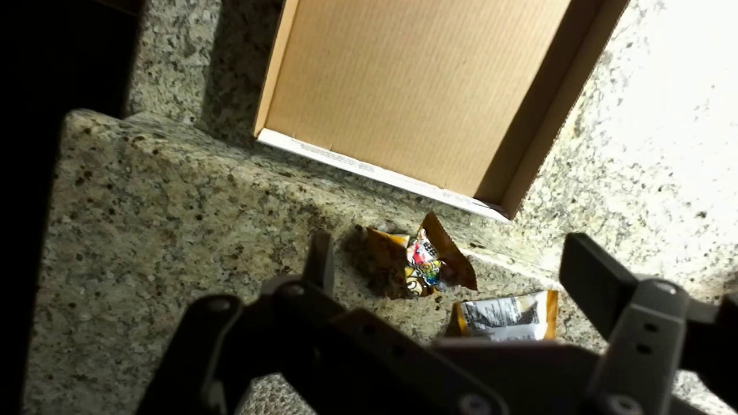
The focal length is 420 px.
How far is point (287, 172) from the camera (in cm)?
46.6
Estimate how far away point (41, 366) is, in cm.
45.4
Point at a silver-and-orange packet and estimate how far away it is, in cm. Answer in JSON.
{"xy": [507, 314], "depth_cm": 45.8}
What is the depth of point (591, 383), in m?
0.078
